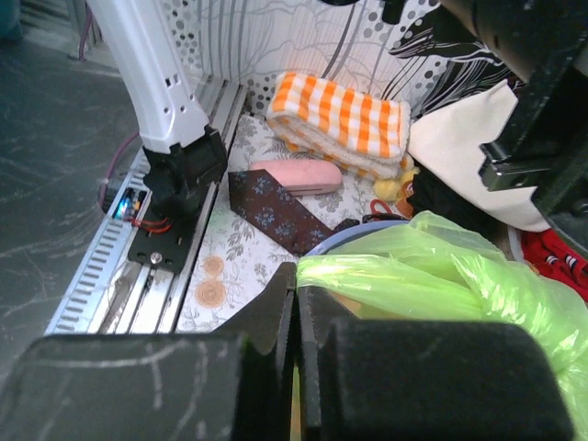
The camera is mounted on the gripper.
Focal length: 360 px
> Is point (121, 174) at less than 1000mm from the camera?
yes
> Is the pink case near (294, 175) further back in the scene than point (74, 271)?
yes
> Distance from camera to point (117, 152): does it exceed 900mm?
no
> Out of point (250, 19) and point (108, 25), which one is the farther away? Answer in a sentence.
Point (250, 19) is farther.
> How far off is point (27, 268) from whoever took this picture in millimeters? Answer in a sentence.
I'd estimate 419mm.
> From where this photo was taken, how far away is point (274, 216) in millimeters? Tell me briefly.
Maybe 546mm.
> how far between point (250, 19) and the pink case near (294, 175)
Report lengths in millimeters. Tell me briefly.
Looks like 292mm.
